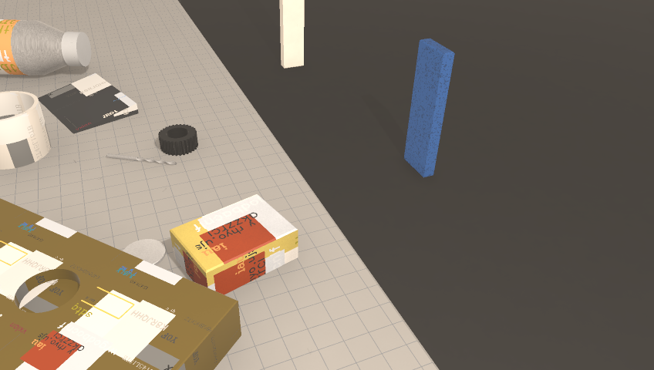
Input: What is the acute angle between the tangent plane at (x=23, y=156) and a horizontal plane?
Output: 87 deg
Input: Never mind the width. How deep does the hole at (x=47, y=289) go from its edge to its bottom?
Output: 0.7 cm
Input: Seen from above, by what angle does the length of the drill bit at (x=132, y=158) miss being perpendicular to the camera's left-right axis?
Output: 82 deg
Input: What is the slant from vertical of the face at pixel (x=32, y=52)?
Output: 10 deg
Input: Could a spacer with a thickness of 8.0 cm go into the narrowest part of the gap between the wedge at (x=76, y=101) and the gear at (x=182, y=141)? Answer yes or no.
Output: No
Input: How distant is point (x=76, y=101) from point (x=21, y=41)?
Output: 7.8 cm
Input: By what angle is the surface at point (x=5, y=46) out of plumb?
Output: 22 deg
